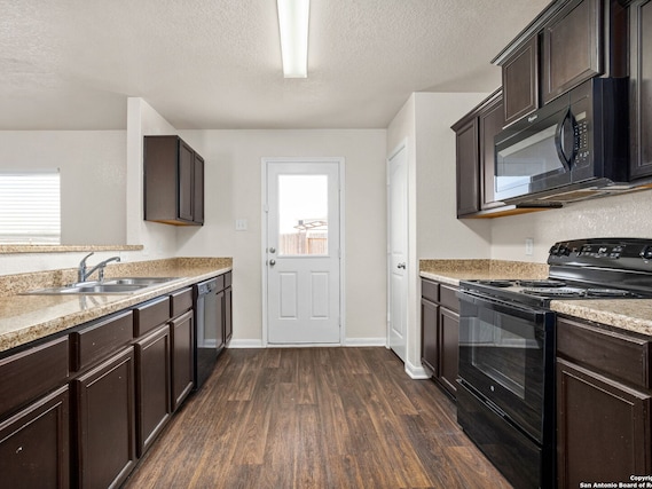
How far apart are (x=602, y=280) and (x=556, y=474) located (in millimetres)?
964

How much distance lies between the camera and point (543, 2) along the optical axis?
210 cm

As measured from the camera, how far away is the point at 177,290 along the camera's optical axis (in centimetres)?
239

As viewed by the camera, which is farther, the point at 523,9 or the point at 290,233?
the point at 290,233

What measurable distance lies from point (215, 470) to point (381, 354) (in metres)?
2.28

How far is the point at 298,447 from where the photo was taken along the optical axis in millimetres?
2084

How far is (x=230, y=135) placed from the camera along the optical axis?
4.14 metres

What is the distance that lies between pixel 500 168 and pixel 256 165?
2.55 metres

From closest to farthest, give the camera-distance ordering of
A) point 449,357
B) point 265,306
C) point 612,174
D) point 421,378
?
point 612,174
point 449,357
point 421,378
point 265,306

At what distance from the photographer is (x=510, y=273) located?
9.68ft

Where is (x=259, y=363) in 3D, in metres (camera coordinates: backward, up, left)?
(-3.57, -1.11, 0.62)

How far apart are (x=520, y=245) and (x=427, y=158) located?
1000mm

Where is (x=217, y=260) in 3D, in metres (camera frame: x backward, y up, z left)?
(-4.08, -0.17, 1.17)

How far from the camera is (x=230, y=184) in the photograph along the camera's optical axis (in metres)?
4.13

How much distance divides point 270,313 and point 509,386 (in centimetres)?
276

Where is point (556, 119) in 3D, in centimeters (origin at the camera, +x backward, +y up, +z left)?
(-179, 57, -104)

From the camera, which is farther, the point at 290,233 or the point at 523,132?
the point at 290,233

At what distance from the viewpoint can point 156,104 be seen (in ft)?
11.2

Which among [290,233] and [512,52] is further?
[290,233]

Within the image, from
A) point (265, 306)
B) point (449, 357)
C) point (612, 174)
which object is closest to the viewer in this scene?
point (612, 174)

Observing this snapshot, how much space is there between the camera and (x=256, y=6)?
2067mm

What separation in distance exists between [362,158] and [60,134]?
335cm

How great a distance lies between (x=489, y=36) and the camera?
2.42 metres
